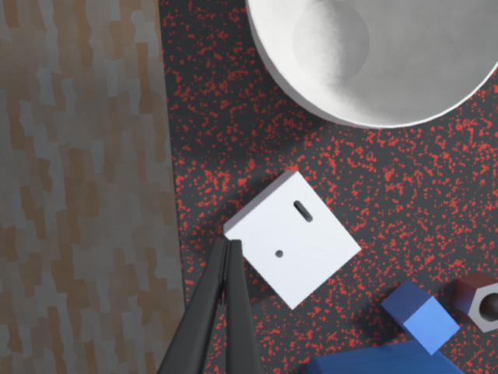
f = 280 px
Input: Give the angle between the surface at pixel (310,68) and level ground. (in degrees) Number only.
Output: 0
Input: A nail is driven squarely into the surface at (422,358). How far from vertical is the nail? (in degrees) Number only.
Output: 90
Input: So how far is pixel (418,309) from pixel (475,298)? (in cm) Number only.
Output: 6
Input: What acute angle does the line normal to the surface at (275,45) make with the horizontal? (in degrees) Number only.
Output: 41
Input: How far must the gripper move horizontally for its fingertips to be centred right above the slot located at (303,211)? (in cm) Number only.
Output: 6
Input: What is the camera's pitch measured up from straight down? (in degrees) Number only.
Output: 8
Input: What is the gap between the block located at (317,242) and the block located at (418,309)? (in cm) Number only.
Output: 7
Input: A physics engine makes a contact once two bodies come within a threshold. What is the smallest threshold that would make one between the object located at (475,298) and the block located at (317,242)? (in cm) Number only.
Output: 11
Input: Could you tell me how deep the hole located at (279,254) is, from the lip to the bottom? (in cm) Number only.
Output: 1
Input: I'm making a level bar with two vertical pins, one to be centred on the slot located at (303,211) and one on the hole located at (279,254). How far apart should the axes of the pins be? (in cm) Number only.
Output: 3
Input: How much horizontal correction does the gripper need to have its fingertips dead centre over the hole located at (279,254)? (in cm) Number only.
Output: 4
